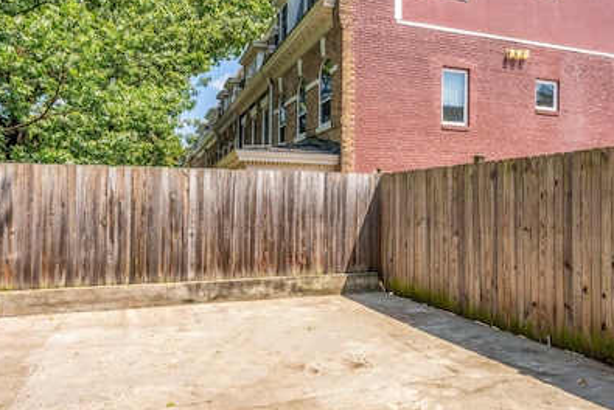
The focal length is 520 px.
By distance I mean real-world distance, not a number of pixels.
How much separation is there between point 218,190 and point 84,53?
15.0 ft

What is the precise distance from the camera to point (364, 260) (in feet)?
30.2

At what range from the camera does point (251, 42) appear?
20520 mm

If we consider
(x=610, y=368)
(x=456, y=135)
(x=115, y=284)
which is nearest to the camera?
(x=610, y=368)

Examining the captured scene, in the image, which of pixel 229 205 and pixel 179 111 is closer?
pixel 229 205

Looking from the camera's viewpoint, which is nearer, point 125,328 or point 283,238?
point 125,328

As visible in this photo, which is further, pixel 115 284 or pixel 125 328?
pixel 115 284

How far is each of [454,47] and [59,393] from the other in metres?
11.6

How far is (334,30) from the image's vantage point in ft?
40.6

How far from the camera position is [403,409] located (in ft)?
11.8

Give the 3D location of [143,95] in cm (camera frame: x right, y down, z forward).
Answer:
(-370, -246, 1225)

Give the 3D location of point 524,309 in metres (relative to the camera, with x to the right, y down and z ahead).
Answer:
(2.50, 1.21, 5.78)

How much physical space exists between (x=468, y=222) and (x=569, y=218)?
168 cm

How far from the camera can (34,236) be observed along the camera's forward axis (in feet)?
24.6

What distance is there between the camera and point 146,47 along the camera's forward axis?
13975mm

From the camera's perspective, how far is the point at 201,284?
26.8 feet

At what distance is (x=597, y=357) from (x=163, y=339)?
4.54m

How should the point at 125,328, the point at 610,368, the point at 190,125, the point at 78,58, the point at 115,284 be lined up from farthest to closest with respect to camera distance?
the point at 190,125 → the point at 78,58 → the point at 115,284 → the point at 125,328 → the point at 610,368

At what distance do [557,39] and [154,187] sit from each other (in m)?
11.3

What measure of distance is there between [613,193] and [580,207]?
0.42 metres

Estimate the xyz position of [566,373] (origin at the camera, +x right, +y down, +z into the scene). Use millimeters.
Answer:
(2301, 1495, 4400)

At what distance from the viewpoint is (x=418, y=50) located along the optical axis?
12507 mm

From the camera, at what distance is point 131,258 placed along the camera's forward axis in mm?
7930
